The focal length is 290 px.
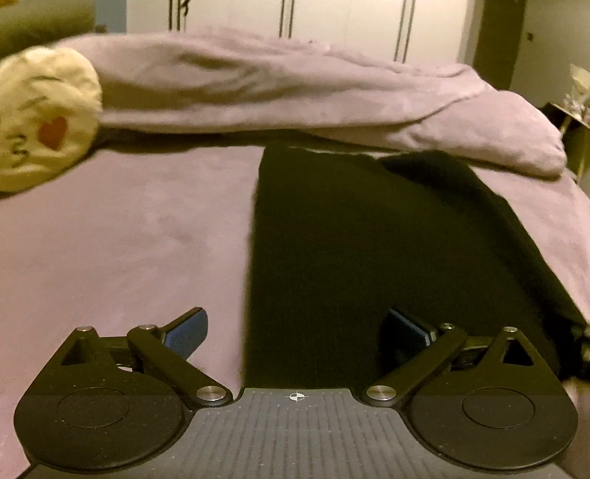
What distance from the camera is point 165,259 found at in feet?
0.83

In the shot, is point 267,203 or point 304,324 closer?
point 304,324

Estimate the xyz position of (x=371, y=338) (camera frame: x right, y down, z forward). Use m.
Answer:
(0.039, 0.050, 0.136)

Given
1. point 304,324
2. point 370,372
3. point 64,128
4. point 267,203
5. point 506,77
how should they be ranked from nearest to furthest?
point 370,372, point 304,324, point 267,203, point 64,128, point 506,77

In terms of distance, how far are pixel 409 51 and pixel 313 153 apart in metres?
1.91

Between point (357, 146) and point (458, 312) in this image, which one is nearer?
point (458, 312)

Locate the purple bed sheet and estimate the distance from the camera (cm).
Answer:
[122,236], 27.3 cm

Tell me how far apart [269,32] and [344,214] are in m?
1.96

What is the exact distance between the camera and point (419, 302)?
0.502 ft

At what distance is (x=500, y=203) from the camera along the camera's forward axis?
0.23 meters

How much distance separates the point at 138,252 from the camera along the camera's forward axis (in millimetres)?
257

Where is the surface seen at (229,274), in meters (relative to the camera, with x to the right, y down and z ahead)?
(-0.057, 0.031, 0.246)

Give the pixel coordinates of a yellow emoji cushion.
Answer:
[37, 117]

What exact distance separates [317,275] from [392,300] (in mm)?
47

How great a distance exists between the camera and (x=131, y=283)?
0.743 feet

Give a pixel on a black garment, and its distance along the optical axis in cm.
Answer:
[372,248], 18.8 cm

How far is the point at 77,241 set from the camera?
0.26m

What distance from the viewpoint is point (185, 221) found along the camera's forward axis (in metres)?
0.30

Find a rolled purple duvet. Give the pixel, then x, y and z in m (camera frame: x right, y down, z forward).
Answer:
(295, 86), at (0.000, -0.252, 0.423)

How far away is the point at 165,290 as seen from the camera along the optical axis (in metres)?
0.22

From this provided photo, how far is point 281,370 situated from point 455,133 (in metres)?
0.52
